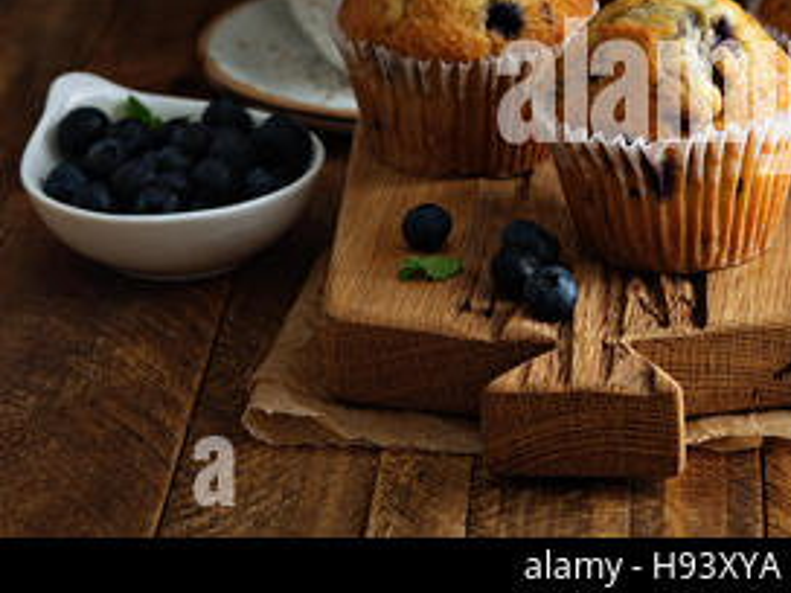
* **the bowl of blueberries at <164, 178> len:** 8.9 cm
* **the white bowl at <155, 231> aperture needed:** 8.0 cm
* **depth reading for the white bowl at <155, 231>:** 79.8 cm
